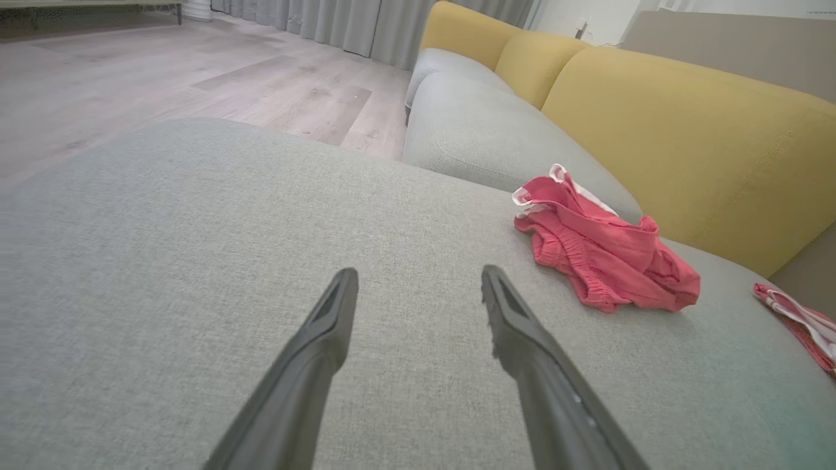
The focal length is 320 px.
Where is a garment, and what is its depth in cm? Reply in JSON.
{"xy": [622, 268], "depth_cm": 28.3}
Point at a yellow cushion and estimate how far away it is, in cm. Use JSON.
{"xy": [712, 139], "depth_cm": 68.4}
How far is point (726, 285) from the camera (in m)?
0.430
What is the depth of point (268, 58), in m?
2.186
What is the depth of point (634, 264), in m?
0.285
